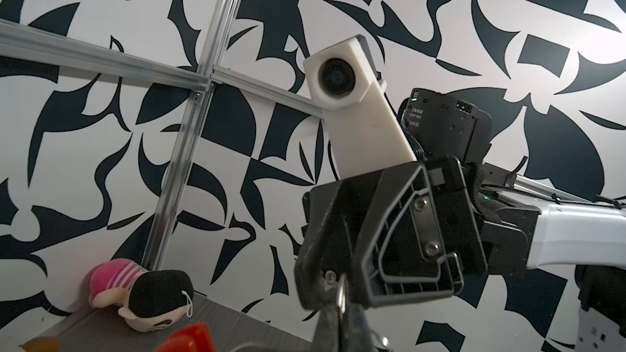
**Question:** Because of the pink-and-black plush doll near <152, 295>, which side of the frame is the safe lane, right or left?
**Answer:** Right.

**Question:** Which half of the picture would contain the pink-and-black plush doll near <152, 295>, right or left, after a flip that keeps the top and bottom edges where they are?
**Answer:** Right.

